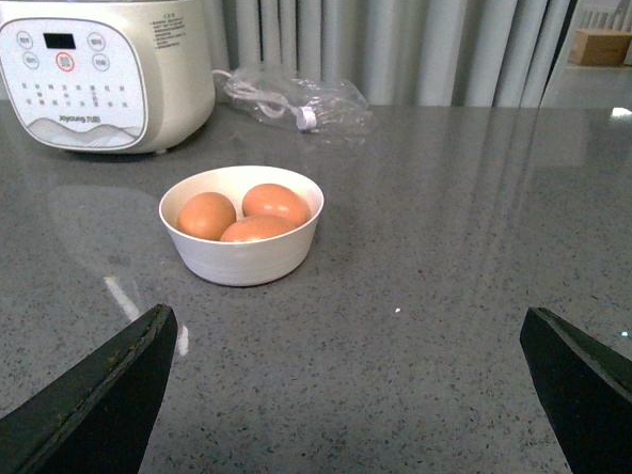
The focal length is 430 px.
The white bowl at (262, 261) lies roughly 18.1 centimetres from the fingertips.
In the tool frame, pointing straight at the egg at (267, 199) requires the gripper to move down.
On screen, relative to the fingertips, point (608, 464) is lower.
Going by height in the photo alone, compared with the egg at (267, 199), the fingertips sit lower.
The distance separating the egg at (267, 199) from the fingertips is 23.3 centimetres.
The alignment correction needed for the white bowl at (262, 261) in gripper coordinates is 3.8 centimetres to the left and 9.1 centimetres down.
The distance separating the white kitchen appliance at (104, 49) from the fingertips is 41.5 centimetres.
